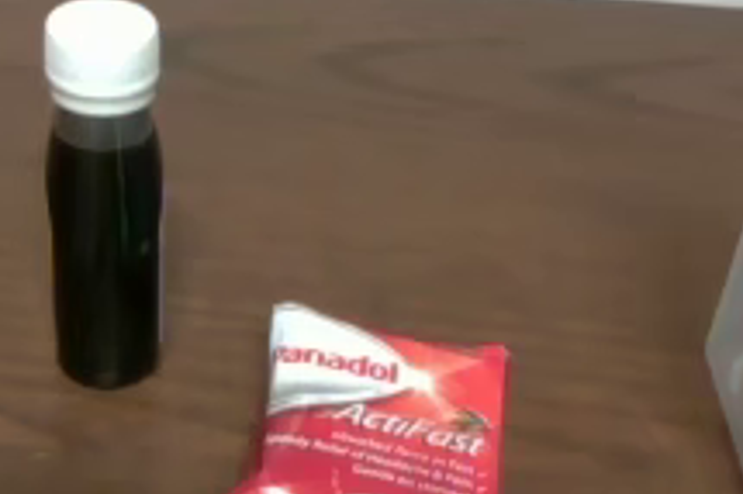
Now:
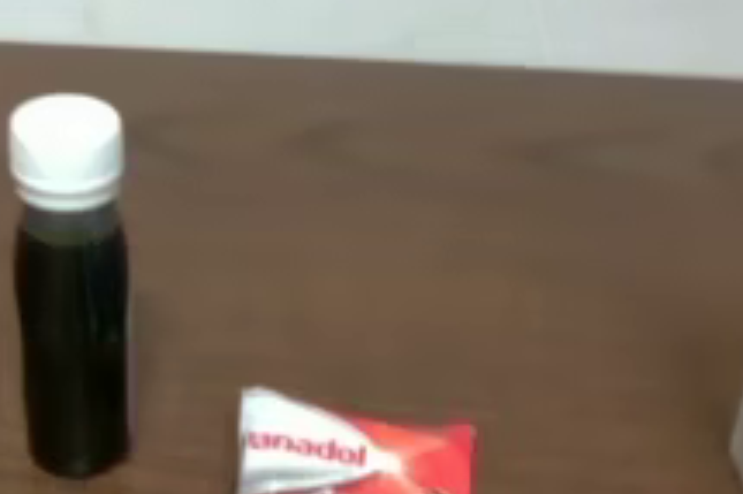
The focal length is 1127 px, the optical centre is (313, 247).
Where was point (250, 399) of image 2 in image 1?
[282, 313]
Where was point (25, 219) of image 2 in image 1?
[59, 124]
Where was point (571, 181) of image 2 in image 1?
[605, 110]
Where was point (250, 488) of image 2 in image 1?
[281, 401]
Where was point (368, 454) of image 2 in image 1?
[399, 371]
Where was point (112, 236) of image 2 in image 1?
[146, 143]
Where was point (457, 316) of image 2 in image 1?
[488, 240]
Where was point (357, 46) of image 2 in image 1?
out of view
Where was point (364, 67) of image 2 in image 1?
out of view
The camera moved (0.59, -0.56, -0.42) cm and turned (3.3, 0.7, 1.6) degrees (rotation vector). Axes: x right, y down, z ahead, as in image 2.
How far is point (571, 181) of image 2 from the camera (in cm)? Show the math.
Match in image 1: (605, 110)
Lens distortion: small
Without the rotation = (605, 110) rotated by (-3.3, -0.7, -1.6) degrees = (586, 168)
Shift in x = 586 - 571 = 15 px
Pixels from centre = 586 - 313 = 273 px
Depth = (focal length * move right - pixels from centre * move ahead) / shift = (1127 * 0.59 - 273 * (-0.42)) / 15 = (664.93 - (-114.66)) / 15 = 779.59 / 15 = 52.0 cm
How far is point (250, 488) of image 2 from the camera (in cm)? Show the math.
Match in image 1: (281, 401)
Lens distortion: small
Without the rotation = (281, 401) rotated by (-3.3, -0.7, -1.6) degrees = (272, 469)
Shift in x = 272 - 250 = 22 px
Pixels from centre = 272 - 313 = -41 px
Depth = (focal length * move right - pixels from centre * move ahead) / shift = (1127 * 0.59 - (-41) * (-0.42)) / 22 = (664.93 - 17.22) / 22 = 647.71 / 22 = 29.4 cm
